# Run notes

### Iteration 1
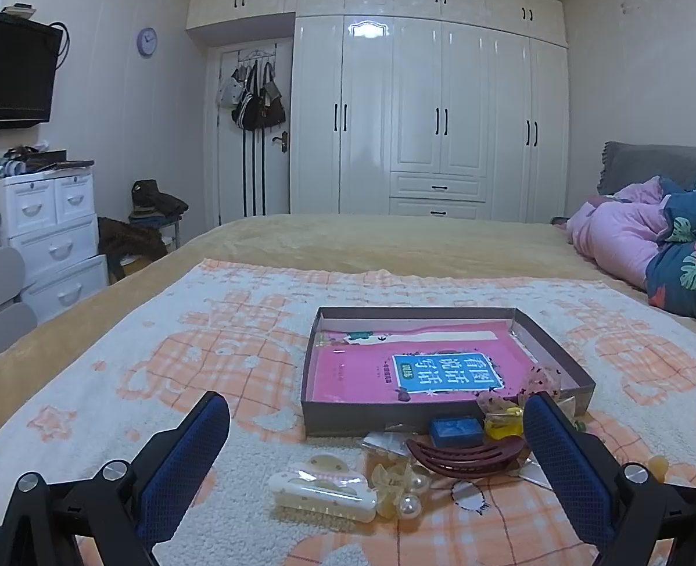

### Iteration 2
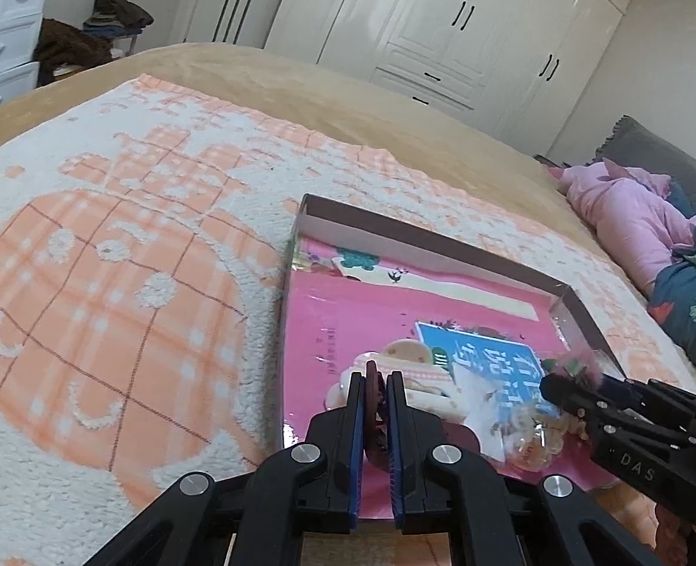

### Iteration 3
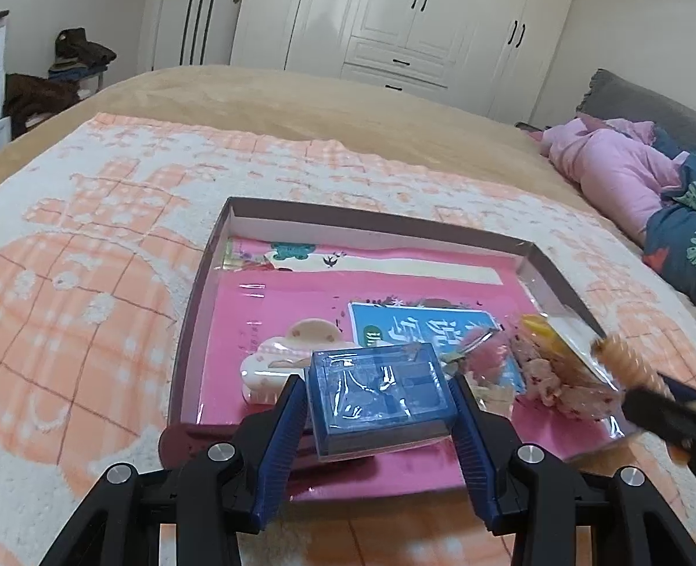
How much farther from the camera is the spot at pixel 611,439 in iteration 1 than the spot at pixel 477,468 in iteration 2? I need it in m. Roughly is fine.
0.2

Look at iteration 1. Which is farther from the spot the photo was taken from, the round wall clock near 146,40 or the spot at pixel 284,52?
spot at pixel 284,52

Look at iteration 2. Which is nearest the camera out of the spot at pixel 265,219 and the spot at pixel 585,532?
spot at pixel 585,532

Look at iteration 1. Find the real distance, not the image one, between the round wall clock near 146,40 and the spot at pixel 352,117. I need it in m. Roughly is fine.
1.7

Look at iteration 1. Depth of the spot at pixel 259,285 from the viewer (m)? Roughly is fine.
0.7

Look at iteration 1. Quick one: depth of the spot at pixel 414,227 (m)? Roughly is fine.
1.5

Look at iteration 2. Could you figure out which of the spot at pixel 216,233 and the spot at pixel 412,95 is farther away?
spot at pixel 412,95

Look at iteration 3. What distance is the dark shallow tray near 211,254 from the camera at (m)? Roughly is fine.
0.2

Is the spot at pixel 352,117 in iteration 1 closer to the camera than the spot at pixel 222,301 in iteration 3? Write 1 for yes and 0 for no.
0

